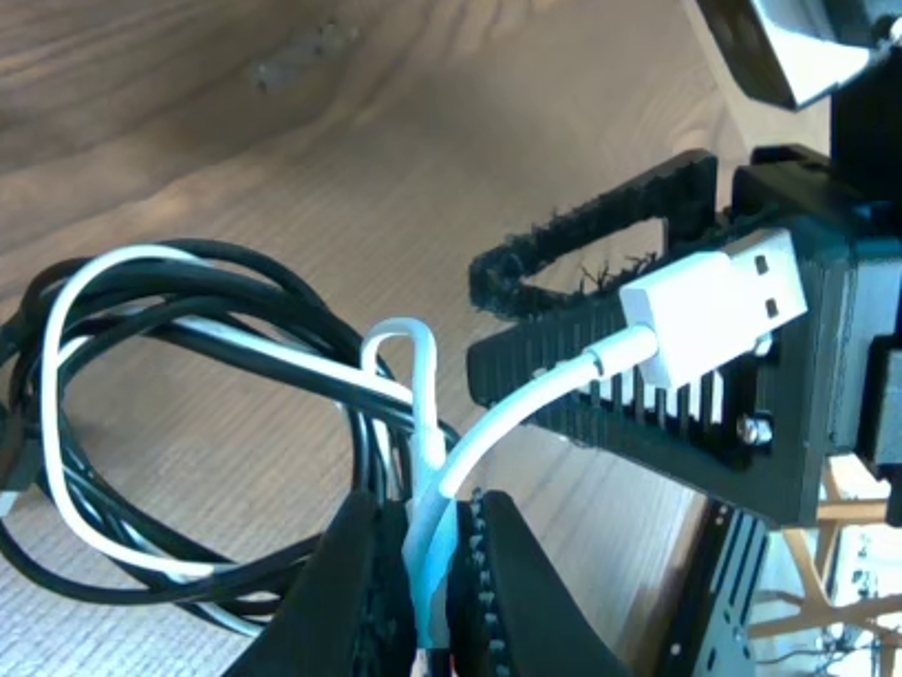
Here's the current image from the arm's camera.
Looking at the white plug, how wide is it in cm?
2.2 centimeters
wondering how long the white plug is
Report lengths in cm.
3.1 centimeters
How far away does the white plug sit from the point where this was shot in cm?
13.9 centimeters
